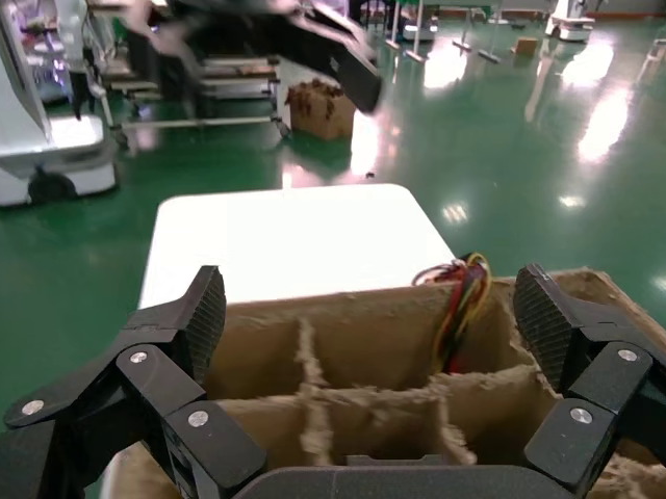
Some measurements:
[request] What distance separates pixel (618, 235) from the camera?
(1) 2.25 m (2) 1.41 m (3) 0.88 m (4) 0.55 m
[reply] 1
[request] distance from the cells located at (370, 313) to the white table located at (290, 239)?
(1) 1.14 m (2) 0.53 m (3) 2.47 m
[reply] 2
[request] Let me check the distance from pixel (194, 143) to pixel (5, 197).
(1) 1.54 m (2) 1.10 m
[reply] 2
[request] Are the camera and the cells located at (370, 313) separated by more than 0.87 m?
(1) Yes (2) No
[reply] 2
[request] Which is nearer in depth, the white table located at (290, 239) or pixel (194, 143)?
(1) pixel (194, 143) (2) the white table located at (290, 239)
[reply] 2
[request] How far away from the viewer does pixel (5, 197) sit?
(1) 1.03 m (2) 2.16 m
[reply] 2
